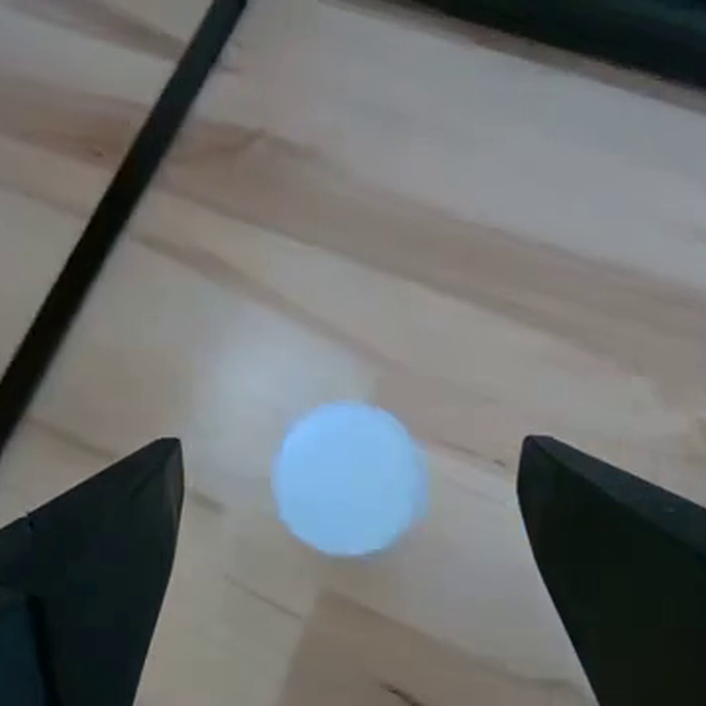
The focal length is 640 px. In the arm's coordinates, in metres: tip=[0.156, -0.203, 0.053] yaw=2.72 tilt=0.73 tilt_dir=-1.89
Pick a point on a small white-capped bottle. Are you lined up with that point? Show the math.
Small white-capped bottle: at (348, 477)
Where the gripper would land if lowered vertically: (352, 465)
Gap right in the image ≈ 0.000 m
Gap up in the image ≈ -0.002 m
Image right, in the arm's axes = (cos(yaw), sin(yaw)) = (cos(2.72), sin(2.72)) = (-0.912, 0.409)
Image up, in the arm's axes = (-sin(yaw), cos(yaw)) = (-0.409, -0.912)
Move = gap right × image right + gap up × image up = 0.000 × (-0.912, 0.409) + (-0.002) × (-0.409, -0.912) = (0.001, 0.002) m
New position = tip + move = (0.156, -0.203) + (0.001, 0.002) = (0.157, -0.201) m
Distance to move = √(0.001² + 0.002²) = 0.002 m
Lined up (within 0.02 m)? 0.002 < 0.02, so yes
